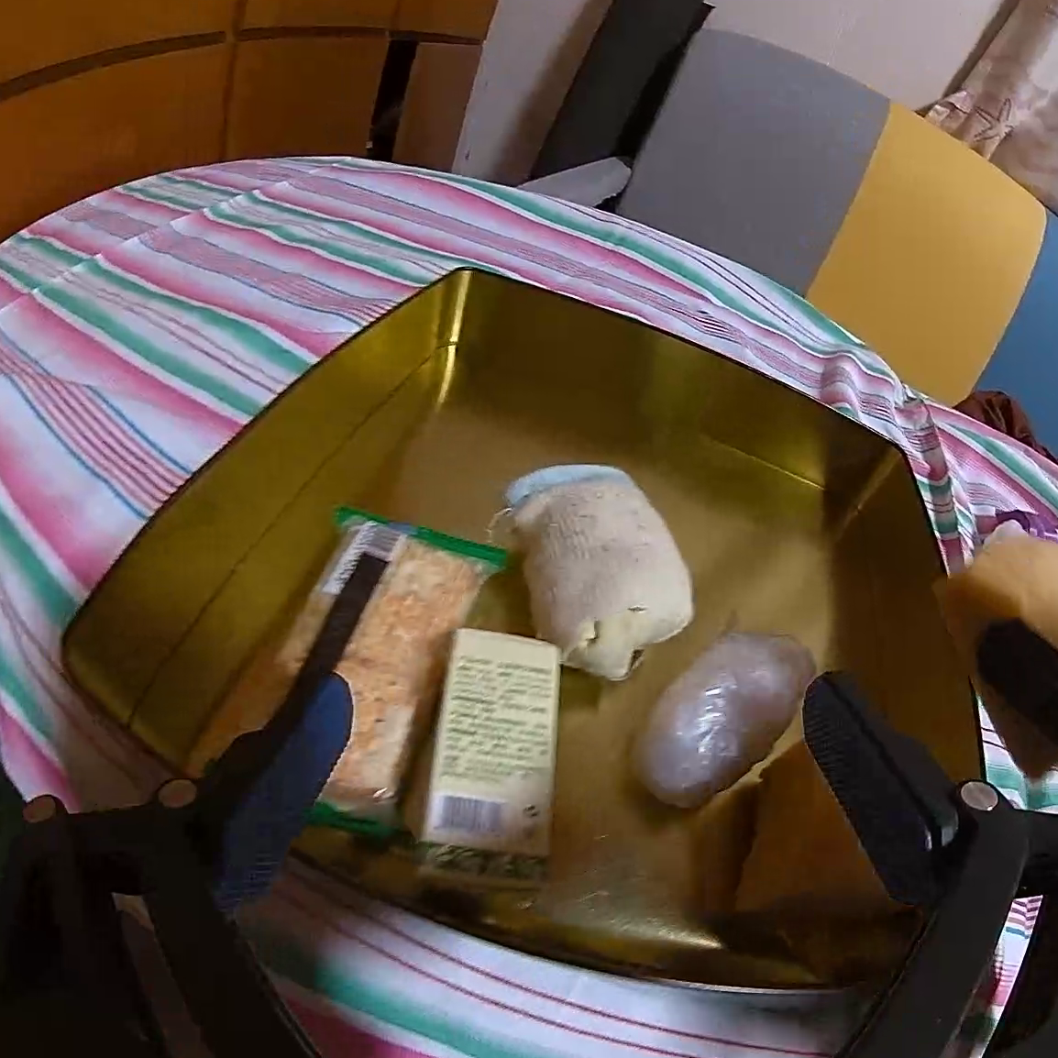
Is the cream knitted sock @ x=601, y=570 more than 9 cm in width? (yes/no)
No
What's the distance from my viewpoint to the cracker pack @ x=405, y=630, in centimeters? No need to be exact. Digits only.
16
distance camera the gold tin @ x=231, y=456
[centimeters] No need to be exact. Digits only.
16
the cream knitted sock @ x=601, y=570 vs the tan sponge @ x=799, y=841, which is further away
cream knitted sock
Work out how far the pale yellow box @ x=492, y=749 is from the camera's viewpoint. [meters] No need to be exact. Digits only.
0.13
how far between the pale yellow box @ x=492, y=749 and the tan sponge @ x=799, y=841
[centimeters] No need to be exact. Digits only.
9
